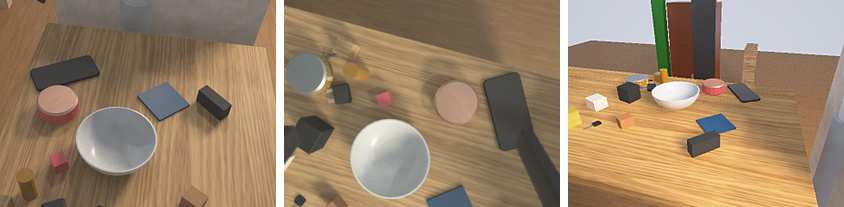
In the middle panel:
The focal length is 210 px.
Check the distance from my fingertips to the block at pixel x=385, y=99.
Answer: about 32.2 cm
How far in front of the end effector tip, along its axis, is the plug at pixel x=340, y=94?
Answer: about 28.6 cm
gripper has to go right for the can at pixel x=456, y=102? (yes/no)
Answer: yes
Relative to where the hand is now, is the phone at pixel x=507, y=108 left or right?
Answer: right
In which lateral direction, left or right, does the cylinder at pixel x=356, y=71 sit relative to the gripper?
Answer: left
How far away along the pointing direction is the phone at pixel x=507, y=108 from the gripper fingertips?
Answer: about 27.1 cm
